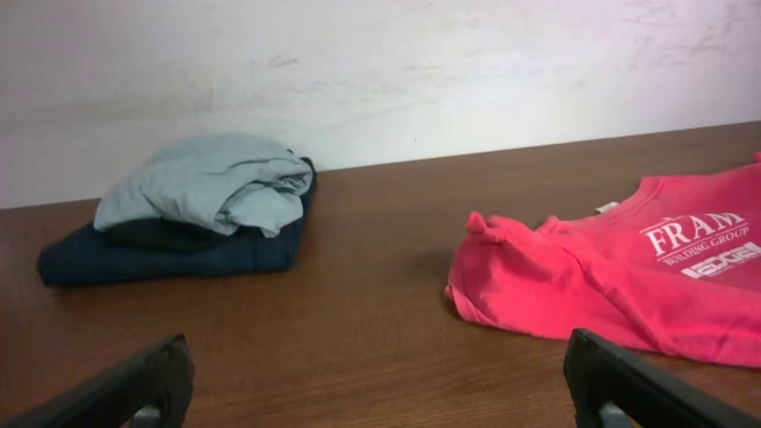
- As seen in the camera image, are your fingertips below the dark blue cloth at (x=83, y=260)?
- yes
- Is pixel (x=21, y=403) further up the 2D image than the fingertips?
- no
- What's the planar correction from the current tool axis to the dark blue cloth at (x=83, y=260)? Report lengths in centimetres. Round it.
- left by 30 cm; down by 14 cm
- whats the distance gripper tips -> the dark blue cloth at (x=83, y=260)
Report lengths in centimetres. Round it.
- 41 cm
